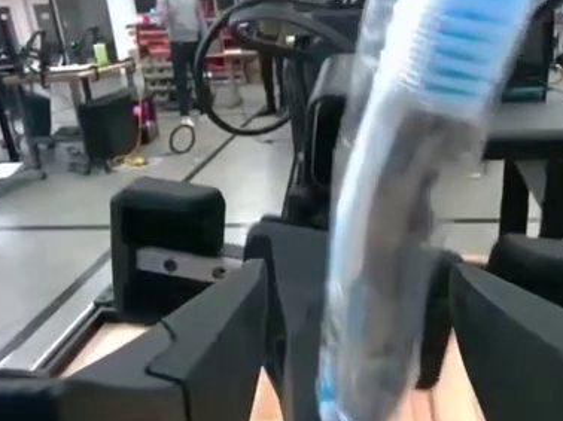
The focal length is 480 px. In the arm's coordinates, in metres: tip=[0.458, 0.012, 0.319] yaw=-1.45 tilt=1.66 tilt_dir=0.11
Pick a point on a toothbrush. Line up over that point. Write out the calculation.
Toothbrush: pixel (414, 149)
Spot straight below the gripper: (361, 374)
Gap right in the picture ≈ 0.011 m
Gap up in the picture ≈ -0.008 m (as if seen from straight overhead; perspective puts the point's pixel above the landing spot)
Picture right, in the arm's axes = (cos(yaw), sin(yaw)) = (cos(-1.45), sin(-1.45)) = (0.121, -0.993)
Picture up, in the arm's axes = (-sin(yaw), cos(yaw)) = (0.993, 0.121)
Move = gap right · picture right + gap up · picture up = 0.011 · (0.121, -0.993) + (-0.008) · (0.993, 0.121) = (-0.007, -0.012) m
Target = tip + move = (0.458, 0.012) + (-0.007, -0.012) = (0.451, 0.000) m
Distance to move = √((-0.007)² + (-0.012)²) = 0.014 m
Lined up before the move (within 0.02 m)? 0.014 < 0.02, so yes
